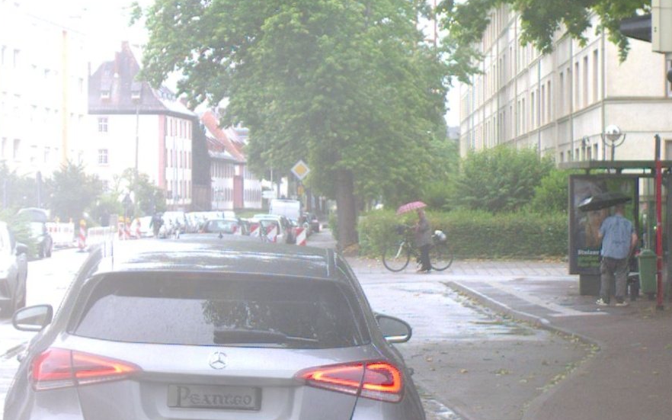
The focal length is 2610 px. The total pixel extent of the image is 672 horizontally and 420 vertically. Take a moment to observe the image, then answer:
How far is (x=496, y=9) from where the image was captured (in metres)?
49.2

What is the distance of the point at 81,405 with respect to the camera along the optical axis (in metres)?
10.2

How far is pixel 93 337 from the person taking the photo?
400 inches

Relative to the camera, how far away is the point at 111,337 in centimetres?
1014

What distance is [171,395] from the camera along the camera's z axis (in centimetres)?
1011

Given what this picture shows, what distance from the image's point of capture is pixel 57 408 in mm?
10181

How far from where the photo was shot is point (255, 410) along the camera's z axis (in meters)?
10.2

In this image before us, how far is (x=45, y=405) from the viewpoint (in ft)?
33.4

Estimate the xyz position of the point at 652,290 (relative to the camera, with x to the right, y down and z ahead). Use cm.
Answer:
(559, 142, 4632)

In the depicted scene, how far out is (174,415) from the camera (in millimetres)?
10140
